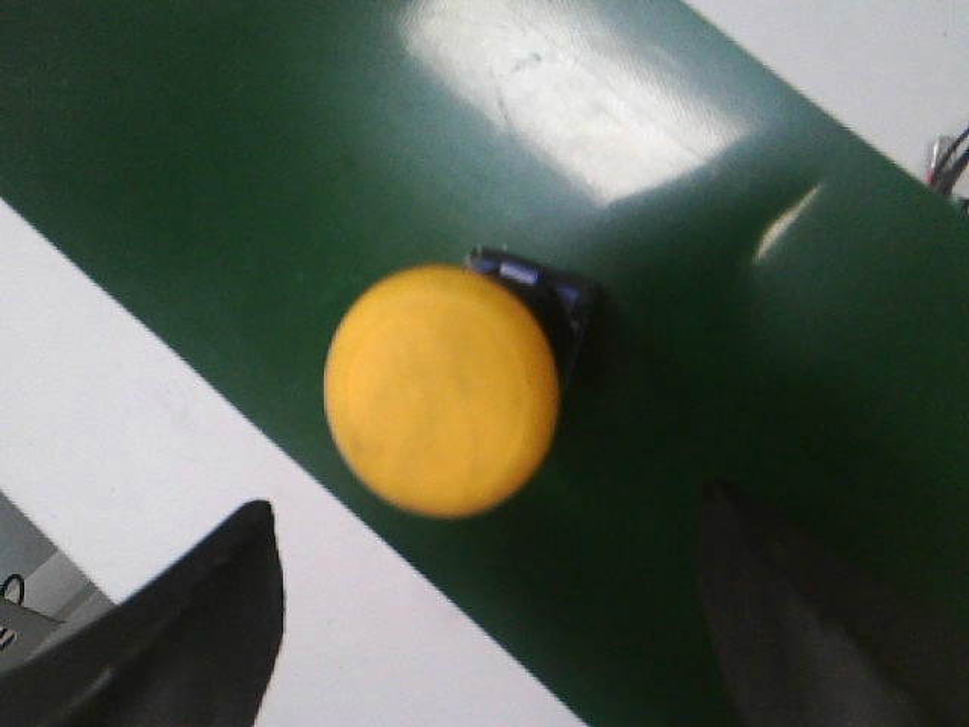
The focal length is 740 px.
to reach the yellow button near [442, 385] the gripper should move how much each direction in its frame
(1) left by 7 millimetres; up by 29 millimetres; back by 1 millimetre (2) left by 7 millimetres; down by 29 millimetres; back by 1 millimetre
1
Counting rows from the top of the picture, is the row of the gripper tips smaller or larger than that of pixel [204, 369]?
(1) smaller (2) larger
2
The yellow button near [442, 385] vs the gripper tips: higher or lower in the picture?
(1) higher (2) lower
1
